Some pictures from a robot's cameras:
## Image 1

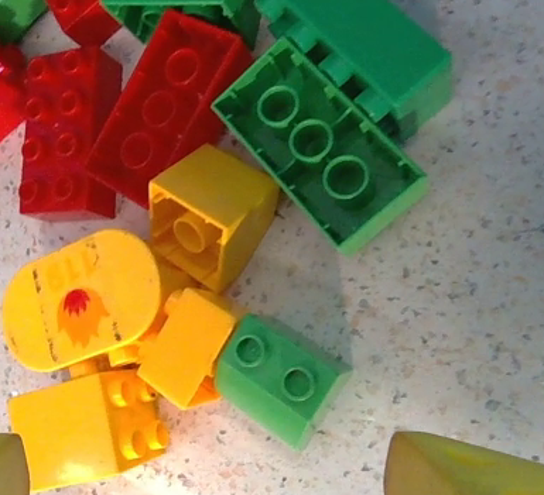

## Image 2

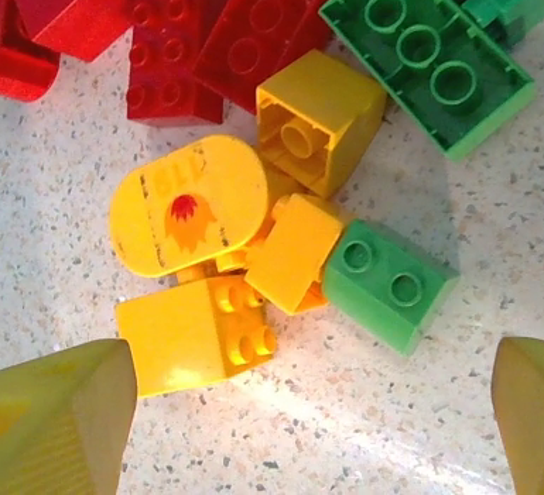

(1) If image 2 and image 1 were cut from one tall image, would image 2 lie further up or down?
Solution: down
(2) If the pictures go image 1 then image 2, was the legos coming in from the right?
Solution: no
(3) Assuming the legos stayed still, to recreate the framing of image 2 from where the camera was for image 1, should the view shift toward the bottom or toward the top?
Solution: toward the bottom
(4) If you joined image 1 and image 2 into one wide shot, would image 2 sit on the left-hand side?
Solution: yes
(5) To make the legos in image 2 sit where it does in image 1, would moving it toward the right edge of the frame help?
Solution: no
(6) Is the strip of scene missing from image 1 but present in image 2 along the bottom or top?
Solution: bottom
